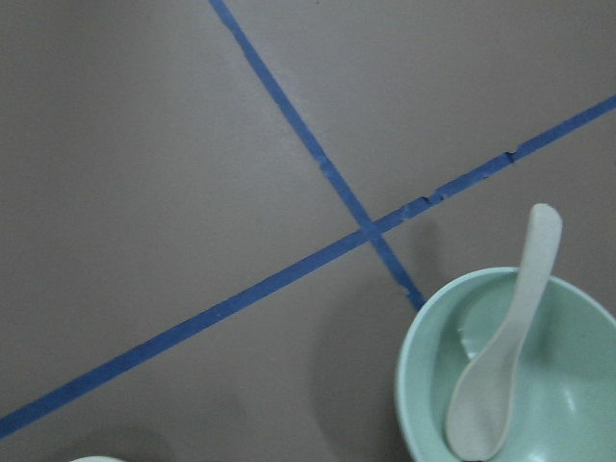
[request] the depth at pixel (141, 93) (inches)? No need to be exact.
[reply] 12 in
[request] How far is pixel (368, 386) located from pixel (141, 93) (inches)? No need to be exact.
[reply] 10 in
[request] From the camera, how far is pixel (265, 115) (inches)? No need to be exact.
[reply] 12 in
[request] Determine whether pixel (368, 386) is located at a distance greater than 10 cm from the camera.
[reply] yes
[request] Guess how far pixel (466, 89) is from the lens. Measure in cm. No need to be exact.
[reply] 34 cm
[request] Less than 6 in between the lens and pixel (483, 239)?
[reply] no
